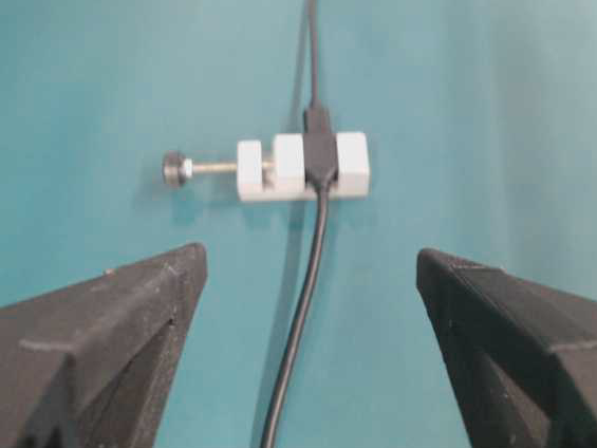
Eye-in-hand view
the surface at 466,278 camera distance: 13.3 centimeters.
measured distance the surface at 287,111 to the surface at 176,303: 25.4 centimeters.
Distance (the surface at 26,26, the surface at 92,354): 38.6 centimeters.
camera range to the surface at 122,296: 11.5 centimeters.
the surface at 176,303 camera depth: 14.1 centimeters.
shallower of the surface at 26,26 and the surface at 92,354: The surface at 92,354.
